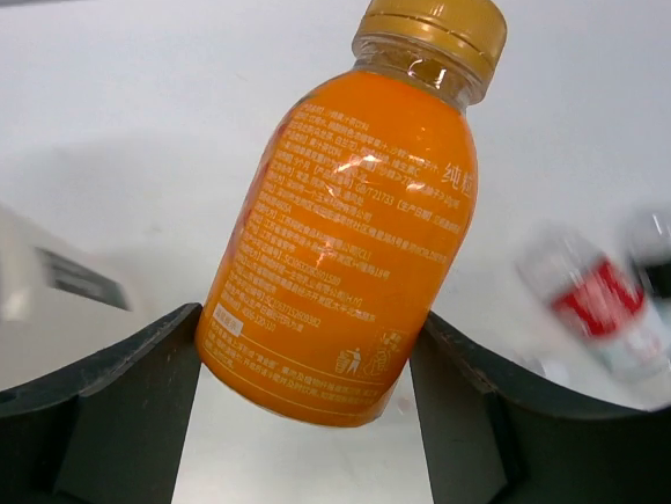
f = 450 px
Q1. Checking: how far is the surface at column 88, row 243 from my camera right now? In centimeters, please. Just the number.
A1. 43.8

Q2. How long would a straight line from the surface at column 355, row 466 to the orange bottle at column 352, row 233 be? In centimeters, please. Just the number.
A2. 34.1

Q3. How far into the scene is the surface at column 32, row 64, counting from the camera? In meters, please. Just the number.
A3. 0.485

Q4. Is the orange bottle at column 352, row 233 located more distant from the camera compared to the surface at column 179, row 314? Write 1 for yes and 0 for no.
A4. 0

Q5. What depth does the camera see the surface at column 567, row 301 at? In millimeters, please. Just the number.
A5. 381

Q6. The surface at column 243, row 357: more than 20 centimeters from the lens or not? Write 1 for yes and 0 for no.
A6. 0

